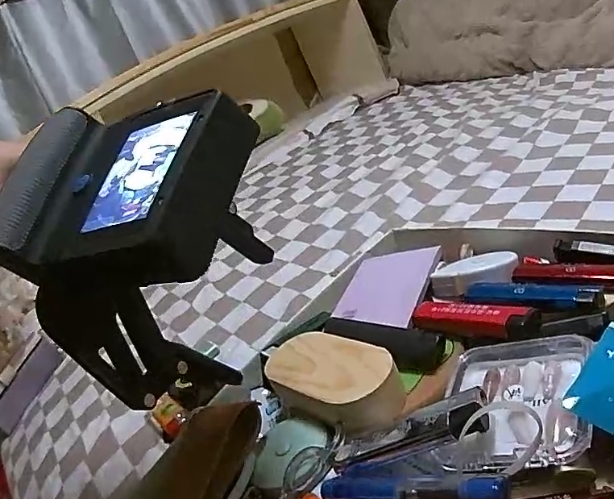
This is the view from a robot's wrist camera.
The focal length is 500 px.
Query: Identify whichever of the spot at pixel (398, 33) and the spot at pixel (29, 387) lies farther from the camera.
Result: the spot at pixel (398, 33)
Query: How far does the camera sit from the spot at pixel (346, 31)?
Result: 48.2in
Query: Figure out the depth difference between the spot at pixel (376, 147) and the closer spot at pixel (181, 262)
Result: 25.1in
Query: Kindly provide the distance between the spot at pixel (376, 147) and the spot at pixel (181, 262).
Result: 26.7in
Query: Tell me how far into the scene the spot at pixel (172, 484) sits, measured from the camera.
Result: 9.5in
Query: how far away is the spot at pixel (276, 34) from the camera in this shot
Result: 52.1in
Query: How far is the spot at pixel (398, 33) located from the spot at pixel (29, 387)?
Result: 42.6in
